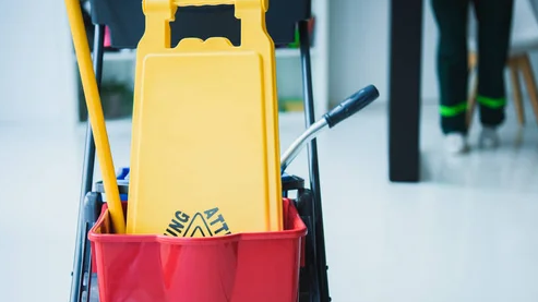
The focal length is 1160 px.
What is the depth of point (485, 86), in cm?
447.1
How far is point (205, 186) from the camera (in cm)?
207.5
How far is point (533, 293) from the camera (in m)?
2.808
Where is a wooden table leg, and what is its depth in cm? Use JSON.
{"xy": [404, 81], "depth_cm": 376.3}
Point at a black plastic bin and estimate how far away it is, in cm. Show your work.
Pixel: (198, 17)
Edge pixels: (93, 15), (311, 13)
Span in pixels = √((311 - 93)² + (15 - 13)²) = 218 px
Real span ≈ 42.2 cm
Depth = focal length · real span / span in pixels = 1160 · 42.2 / 218 = 224.6 cm
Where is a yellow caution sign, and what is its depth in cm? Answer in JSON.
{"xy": [205, 120], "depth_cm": 208.0}
